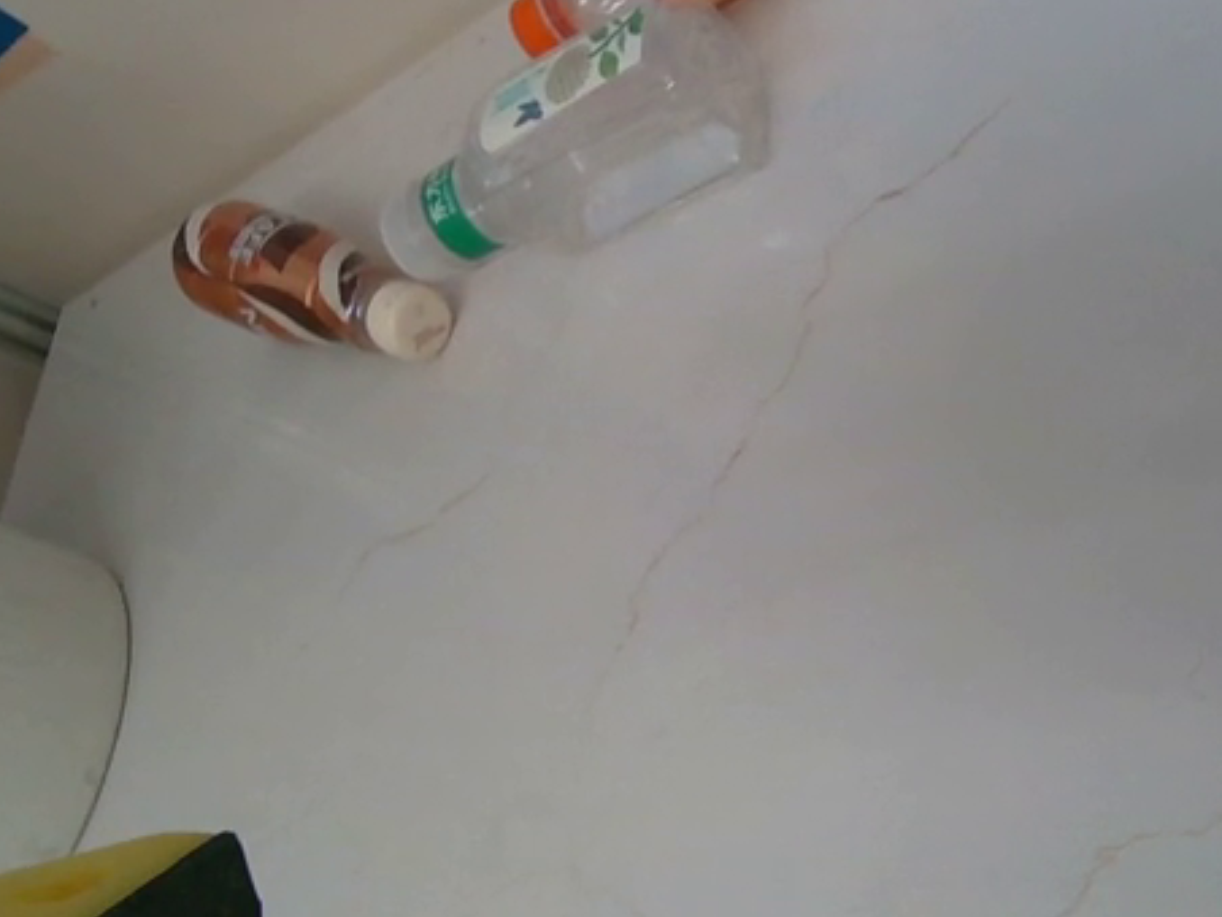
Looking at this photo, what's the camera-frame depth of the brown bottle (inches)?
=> 18.2 inches
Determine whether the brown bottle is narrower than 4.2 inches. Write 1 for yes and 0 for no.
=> 1
